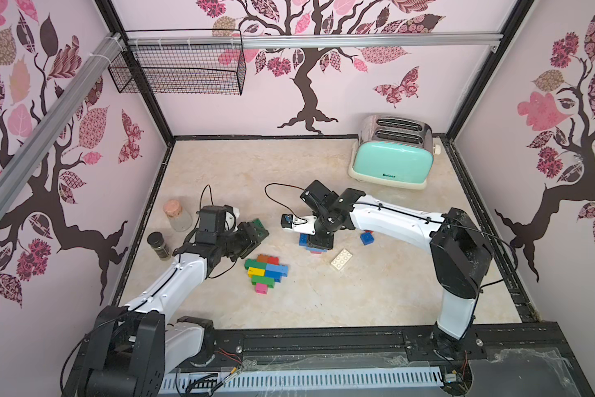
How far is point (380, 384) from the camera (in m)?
0.708
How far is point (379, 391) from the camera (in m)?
0.707
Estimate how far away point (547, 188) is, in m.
0.817
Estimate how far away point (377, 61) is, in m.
1.044
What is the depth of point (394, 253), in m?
0.918
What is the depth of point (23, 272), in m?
0.608
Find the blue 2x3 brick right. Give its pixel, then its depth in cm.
(277, 276), 85.0 cm
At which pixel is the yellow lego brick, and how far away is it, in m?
(251, 272), 0.852 m
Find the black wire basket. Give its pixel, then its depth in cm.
(176, 62), 96.8 cm
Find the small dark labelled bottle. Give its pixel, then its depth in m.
(155, 239), 0.838 m
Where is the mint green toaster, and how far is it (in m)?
(397, 151), 0.957 m
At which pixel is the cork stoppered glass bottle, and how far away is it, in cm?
(180, 218), 91.7 cm
